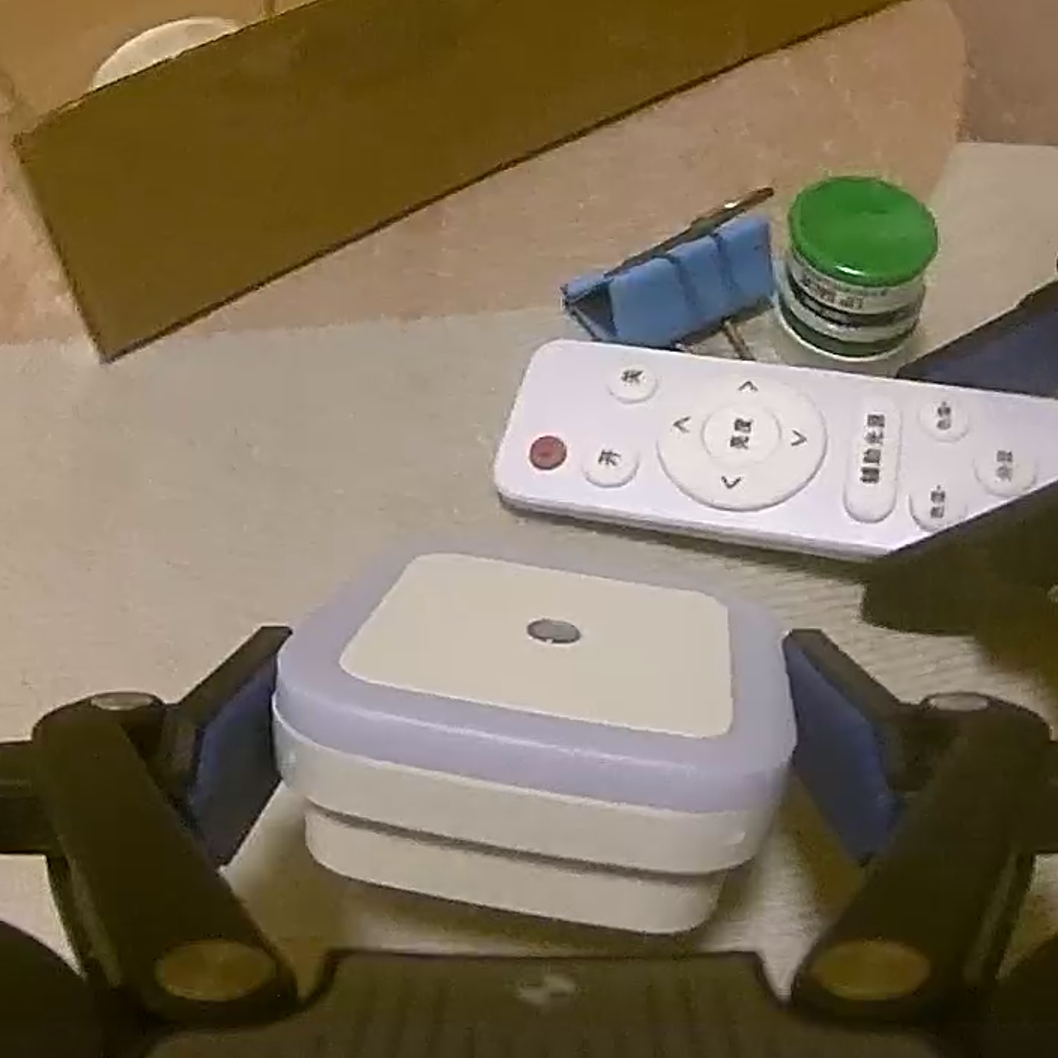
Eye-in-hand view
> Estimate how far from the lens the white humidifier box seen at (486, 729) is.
Looks like 4.6 in.
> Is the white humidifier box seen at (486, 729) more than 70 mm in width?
No
